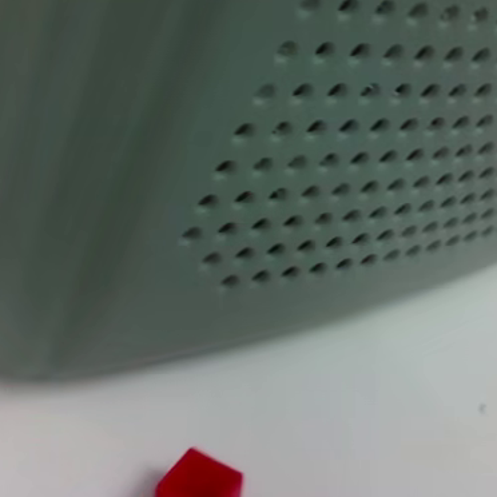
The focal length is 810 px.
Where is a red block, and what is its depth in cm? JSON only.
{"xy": [199, 480], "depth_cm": 19.6}
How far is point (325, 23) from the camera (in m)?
0.16
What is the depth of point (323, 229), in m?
0.21
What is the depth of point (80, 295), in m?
0.18
